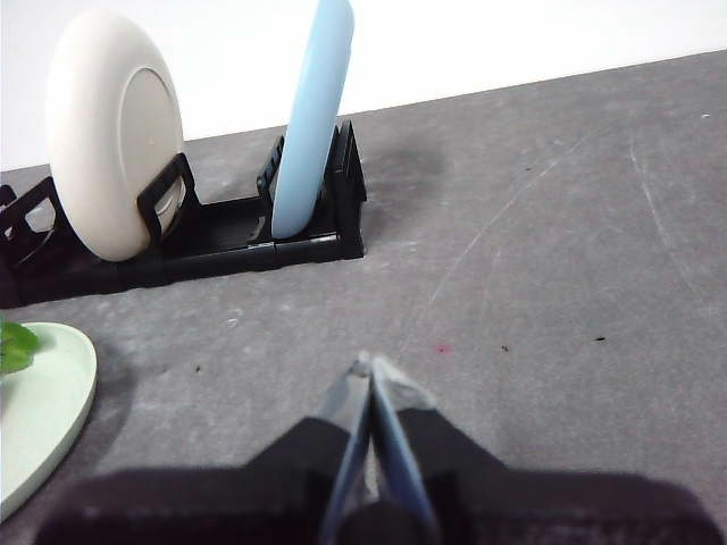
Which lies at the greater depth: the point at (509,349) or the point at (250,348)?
point at (250,348)
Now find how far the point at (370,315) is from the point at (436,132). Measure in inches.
13.7
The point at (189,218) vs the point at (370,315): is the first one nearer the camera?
no
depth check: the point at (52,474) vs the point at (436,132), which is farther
point at (436,132)
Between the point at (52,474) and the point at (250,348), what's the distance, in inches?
5.1
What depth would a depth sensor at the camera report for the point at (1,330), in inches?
13.8
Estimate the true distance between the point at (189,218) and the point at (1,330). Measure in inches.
7.3
